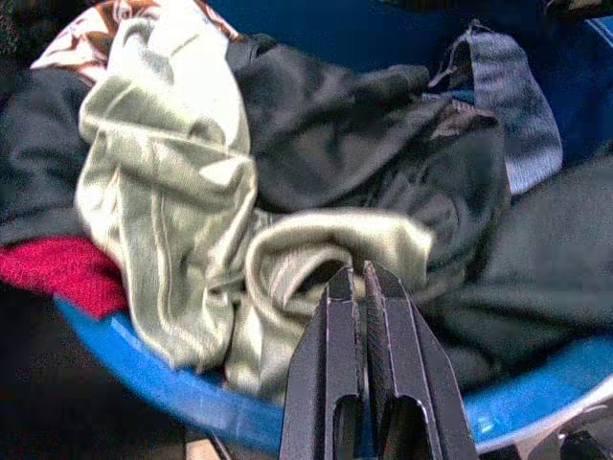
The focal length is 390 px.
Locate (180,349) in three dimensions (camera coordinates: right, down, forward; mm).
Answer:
(-48, 44, 144)

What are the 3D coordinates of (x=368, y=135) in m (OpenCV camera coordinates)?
(0.036, -0.057, 0.239)

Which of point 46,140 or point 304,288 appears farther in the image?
point 46,140

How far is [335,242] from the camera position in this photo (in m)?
0.133

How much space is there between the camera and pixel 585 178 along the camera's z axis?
13.8 centimetres

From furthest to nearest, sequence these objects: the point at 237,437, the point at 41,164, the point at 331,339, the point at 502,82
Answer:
the point at 502,82
the point at 41,164
the point at 237,437
the point at 331,339

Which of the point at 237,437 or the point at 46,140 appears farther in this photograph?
the point at 46,140

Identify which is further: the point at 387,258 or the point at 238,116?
the point at 238,116

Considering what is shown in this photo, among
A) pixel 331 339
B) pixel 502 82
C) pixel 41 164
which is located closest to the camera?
pixel 331 339

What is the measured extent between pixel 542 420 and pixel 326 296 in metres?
0.083

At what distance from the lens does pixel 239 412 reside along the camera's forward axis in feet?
0.424

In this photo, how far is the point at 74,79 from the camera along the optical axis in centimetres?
19.7

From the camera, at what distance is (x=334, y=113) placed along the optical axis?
0.231m

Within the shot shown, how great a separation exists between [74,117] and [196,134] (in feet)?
0.213

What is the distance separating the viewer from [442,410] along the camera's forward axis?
6.6 cm

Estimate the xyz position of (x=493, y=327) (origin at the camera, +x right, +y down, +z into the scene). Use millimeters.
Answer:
(61, 33, 128)

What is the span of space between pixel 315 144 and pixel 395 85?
2.73 inches

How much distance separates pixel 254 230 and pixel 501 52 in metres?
0.204

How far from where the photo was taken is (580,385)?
11.9 cm

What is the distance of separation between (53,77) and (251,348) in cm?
16.9

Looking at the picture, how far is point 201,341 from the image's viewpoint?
0.149 metres

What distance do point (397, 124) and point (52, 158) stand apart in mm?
187

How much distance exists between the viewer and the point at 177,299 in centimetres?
15.8
